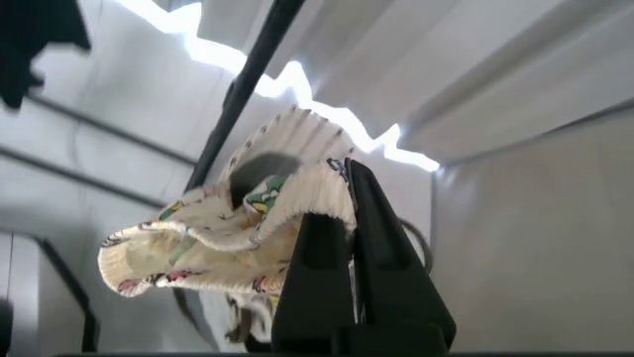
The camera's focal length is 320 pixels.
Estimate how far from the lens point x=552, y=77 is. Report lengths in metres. 0.808
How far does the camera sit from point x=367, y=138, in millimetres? 1178
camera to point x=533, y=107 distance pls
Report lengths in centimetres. 90.5
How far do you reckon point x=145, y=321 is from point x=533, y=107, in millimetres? 1148
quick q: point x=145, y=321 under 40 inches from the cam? yes
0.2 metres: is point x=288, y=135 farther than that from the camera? yes
